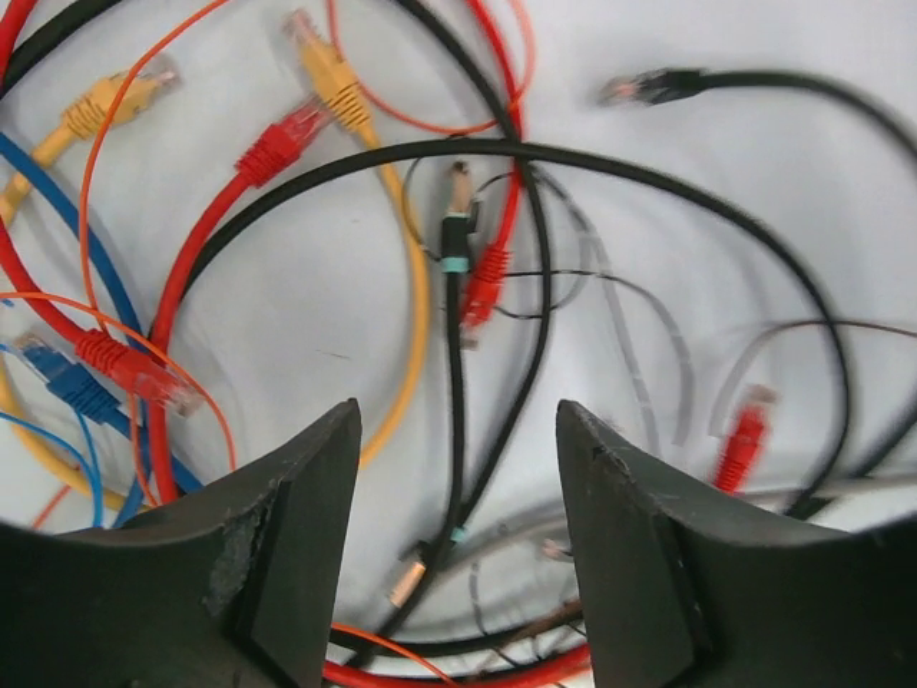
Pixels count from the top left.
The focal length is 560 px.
If the small plug located at (656,86) slid a bit rightward in the camera's view, would the room between it and the gripper become larger or smaller?
larger
Would a leftward sideways sweep of the gripper, in the camera's view, be the direction that could clip the small plug located at (656,86)?
no
